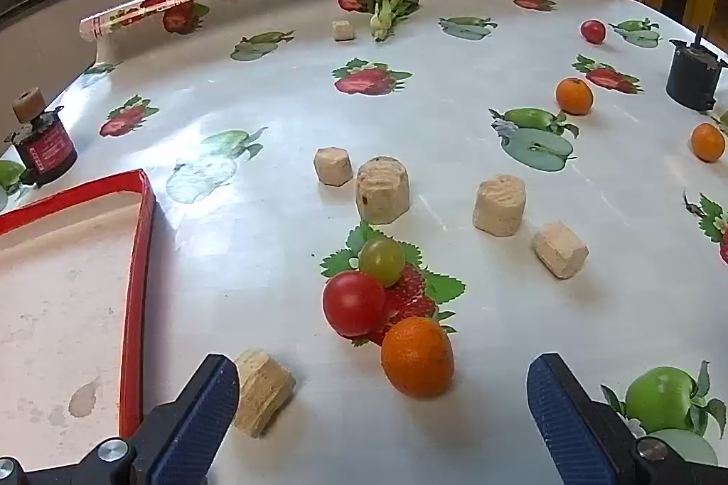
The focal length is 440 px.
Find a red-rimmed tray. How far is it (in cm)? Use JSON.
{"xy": [77, 229], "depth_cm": 28.8}
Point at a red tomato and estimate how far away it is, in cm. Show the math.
Location: (354, 297)
Endpoints: (354, 270), (354, 336)
Apparent span = 336 - 270 = 66 px
Physical span ≈ 3.3 cm
Depth = focal length · physical span / apparent span = 440 · 3.3 / 66 = 22.0 cm
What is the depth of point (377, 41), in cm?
48.4
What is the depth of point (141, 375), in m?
0.207
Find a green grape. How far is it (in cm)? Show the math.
Location: (382, 255)
Endpoints: (363, 246), (401, 272)
Apparent span = √((401 - 363)² + (272 - 246)²) = 46 px
Physical span ≈ 2.5 cm
Depth = focal length · physical span / apparent span = 440 · 2.5 / 46 = 23.9 cm
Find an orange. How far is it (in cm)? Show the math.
Location: (417, 361)
Endpoints: (417, 317), (417, 398)
Apparent span = 398 - 317 = 81 px
Physical span ≈ 3.6 cm
Depth = focal length · physical span / apparent span = 440 · 3.6 / 81 = 19.6 cm
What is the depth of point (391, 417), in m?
0.191
